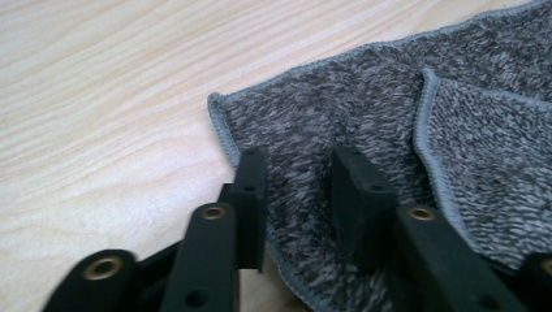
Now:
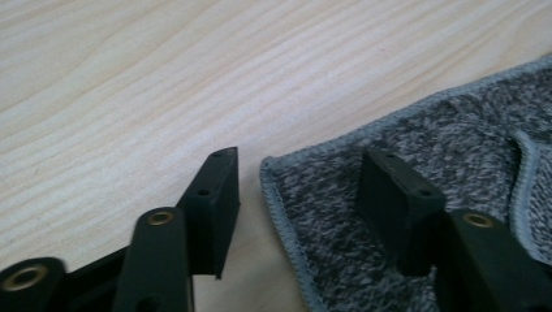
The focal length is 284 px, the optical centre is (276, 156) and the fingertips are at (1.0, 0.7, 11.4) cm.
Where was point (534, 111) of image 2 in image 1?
[446, 60]
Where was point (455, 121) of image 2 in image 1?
[375, 64]
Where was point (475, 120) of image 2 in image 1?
[392, 62]
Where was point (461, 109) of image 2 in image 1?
[381, 54]
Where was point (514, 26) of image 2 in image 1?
[426, 8]
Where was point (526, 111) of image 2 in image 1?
[440, 61]
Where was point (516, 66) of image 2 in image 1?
[433, 29]
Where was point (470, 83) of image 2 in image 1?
[394, 40]
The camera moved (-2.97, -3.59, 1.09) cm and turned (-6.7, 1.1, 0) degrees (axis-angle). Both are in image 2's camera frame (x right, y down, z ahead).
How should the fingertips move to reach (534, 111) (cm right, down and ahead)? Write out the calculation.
Same point in image 1: (446, 60)
Lens distortion: small
Without the rotation = (446, 60) rotated by (6.7, -1.1, 0) degrees = (447, 23)
Disparity in y = 23 − 111 = -88 px
Pixels from centre = 23 − 156 = -133 px
Depth = (focal length × move down − pixels from centre × move ahead) ÷ disparity = (284 × (-3.59) − (-133) × 1.09) ÷ (-88) = (-1019.56 − (-144.97)) ÷ (-88) = -874.59 ÷ (-88) = 9.9 cm
Right of the camera ≈ 9.2 cm
Down from the camera ≈ -1.6 cm
From the fingertips = (right, down, depth) − fingertips = (9.2, -1.6, 9.9) − (1.0, 0.7, 11.4) = (8.2, -2.3, -1.5) cm
Would closing now pinch that exact spot? no
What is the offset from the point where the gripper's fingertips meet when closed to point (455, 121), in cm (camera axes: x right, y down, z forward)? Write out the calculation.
Same point in image 1: (375, 64)
Lens distortion: small
Without the rotation = (375, 64) rotated by (6.7, -1.1, 0) degrees = (373, 26)
Disparity in y = 26 − 121 = -95 px
Pixels from centre = 26 − 156 = -130 px
Depth = (focal length × move down − pixels from centre × move ahead) ÷ disparity = (284 × (-3.59) − (-130) × 1.09) ÷ (-95) = (-1019.56 − (-141.7)) ÷ (-95) = -877.86 ÷ (-95) = 9.2 cm
Right of the camera = (x − centre x) × depth ÷ focal length = (455 − 276) × 9.2 ÷ 284 = 5.8 cm
Down from the camera = (y − centre y) × depth ÷ focal length = (121 − 156) × 9.2 ÷ 284 = -1.1 cm
From the fingertips = (right, down, depth) − fingertips = (5.8, -1.1, 9.2) − (1.0, 0.7, 11.4) = (4.8, -1.8, -2.2) cm
Would closing now pinch that exact spot? no
